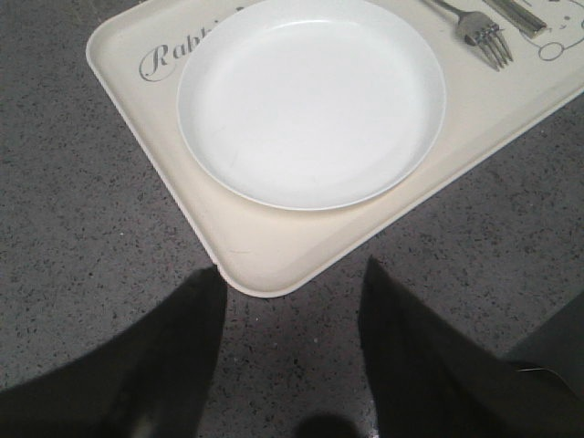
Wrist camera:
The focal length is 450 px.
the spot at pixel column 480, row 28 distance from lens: 34 cm
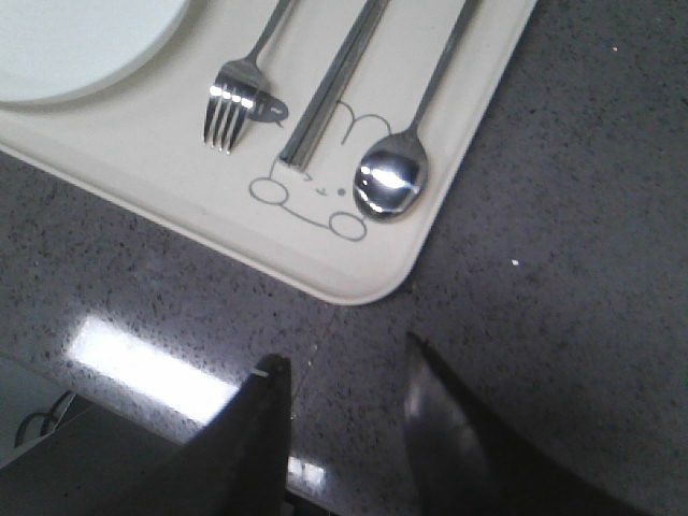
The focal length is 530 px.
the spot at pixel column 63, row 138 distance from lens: 29 cm
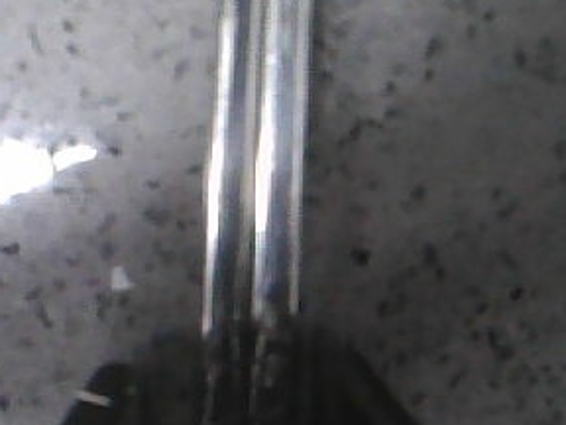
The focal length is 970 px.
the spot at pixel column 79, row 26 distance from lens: 11 cm
